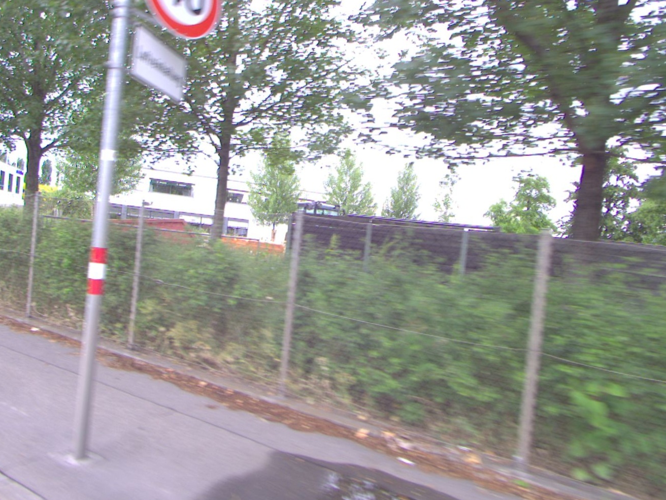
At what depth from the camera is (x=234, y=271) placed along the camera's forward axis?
15.8ft

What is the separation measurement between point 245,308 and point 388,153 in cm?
238

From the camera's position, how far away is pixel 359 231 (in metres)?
11.9

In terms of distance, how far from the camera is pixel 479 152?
5.65m

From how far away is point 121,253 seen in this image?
5.63 metres

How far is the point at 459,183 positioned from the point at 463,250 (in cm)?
537

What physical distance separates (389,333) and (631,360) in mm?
1680

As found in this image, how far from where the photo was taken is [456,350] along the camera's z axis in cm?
413

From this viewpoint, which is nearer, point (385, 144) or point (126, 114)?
point (126, 114)

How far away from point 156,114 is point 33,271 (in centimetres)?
250

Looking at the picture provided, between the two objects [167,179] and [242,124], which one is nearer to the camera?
[242,124]

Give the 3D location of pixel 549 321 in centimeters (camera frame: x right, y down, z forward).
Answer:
(152, 49, 361)

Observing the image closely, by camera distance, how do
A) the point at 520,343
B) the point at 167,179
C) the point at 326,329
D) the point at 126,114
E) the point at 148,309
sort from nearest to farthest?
the point at 520,343 → the point at 326,329 → the point at 126,114 → the point at 148,309 → the point at 167,179

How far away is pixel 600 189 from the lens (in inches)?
206

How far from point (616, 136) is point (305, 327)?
2903 mm

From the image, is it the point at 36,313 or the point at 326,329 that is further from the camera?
the point at 36,313

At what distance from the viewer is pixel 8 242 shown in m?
6.83

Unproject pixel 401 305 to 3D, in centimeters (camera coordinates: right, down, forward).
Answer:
(54, 42, 398)

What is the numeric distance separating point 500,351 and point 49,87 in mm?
8327

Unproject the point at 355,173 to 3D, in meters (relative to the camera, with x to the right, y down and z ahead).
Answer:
(1.91, -6.25, 42.99)

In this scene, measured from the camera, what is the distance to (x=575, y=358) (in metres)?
3.41

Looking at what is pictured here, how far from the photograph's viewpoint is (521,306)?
3676 mm

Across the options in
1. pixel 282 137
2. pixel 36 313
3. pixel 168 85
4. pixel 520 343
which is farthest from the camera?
pixel 282 137
